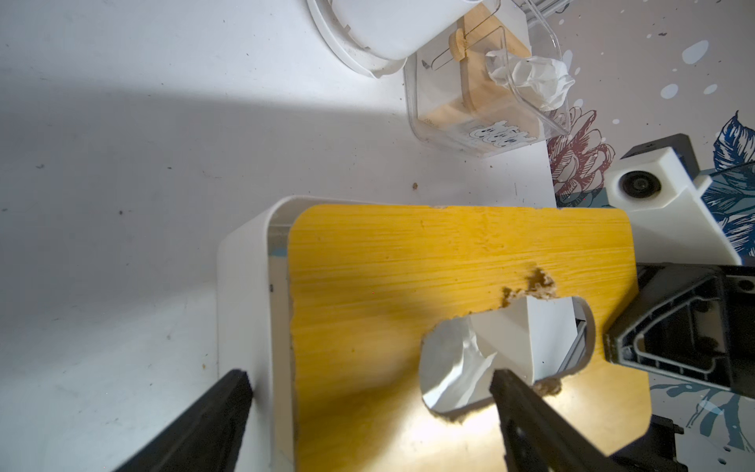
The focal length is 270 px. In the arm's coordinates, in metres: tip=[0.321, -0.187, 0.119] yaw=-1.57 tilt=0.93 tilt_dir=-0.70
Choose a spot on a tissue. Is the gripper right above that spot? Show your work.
Tissue: pixel (541, 77)
Spot straight below the gripper: (373, 380)
Error right in the image ≈ 0.169 m
Error up in the image ≈ 0.193 m
Image right, in the arm's axes = (cos(yaw), sin(yaw)) = (cos(-1.57), sin(-1.57)) = (0.001, -1.000)
Image up, in the arm's axes = (-sin(yaw), cos(yaw)) = (1.000, 0.001)
Move = error right * image right + error up * image up = 0.169 * (0.001, -1.000) + 0.193 * (1.000, 0.001) = (0.193, -0.169) m
New position = tip + move = (0.321, -0.187) + (0.193, -0.169) = (0.514, -0.356) m
Length of the move = sqrt(0.193^2 + (-0.169)^2) = 0.257 m
Lined up (within 0.02 m)? 0.257 >= 0.02, so no
